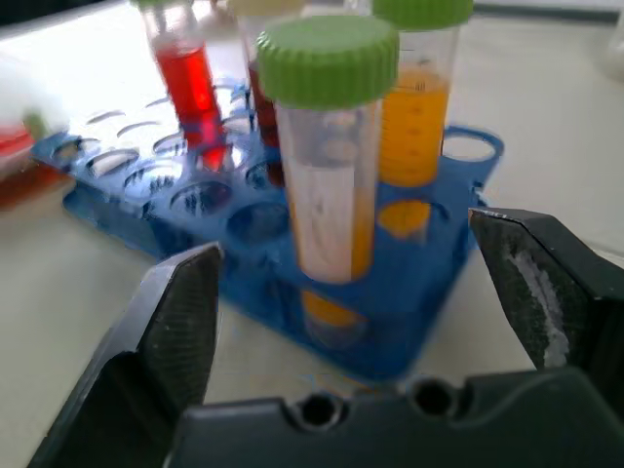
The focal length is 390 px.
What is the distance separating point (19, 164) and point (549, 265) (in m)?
0.309

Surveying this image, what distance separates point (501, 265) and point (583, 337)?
27 millimetres

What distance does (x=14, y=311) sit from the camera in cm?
18.0

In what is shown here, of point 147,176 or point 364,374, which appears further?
point 147,176

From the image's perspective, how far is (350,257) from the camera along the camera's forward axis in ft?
0.403

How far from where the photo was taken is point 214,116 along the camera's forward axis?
0.235 meters

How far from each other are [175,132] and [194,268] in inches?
6.42

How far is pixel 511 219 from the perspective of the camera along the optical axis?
0.082 m

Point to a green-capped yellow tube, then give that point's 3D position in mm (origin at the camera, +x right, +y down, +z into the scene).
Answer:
(327, 157), at (5, -19, 97)

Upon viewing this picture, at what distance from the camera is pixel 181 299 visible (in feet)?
0.250

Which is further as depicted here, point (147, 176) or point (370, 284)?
point (147, 176)

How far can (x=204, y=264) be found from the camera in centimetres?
9.0

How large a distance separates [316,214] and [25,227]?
0.208m

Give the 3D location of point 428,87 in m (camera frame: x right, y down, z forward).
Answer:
(0.044, -0.053, 0.139)

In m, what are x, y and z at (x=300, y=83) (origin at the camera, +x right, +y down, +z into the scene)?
(-0.001, -0.033, 0.083)

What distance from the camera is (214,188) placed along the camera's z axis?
17.9cm

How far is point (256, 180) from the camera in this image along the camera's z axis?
7.21 inches
